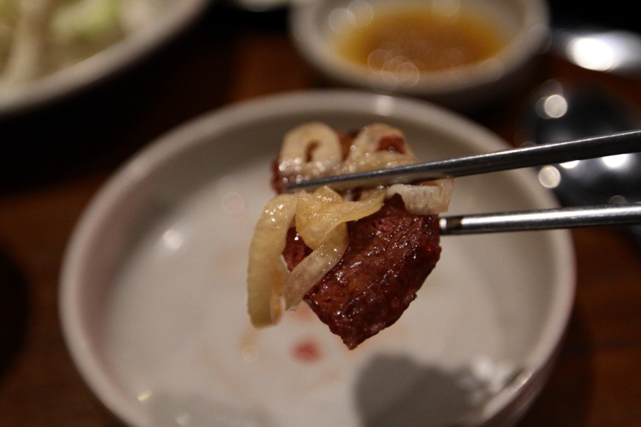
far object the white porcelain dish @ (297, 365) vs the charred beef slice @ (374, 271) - The white porcelain dish
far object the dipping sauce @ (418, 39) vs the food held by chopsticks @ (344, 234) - The dipping sauce
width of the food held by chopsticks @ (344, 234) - 38 millimeters
